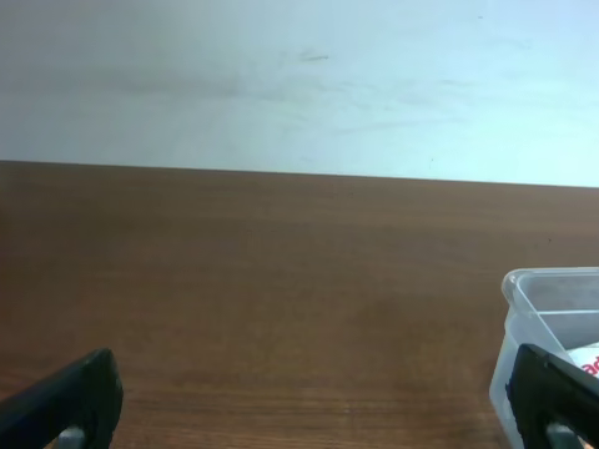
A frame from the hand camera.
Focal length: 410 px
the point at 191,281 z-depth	399 millimetres
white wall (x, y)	318,75
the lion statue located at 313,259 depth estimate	no lion statue visible
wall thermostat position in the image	wall thermostat not visible
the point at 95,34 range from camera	568 millimetres
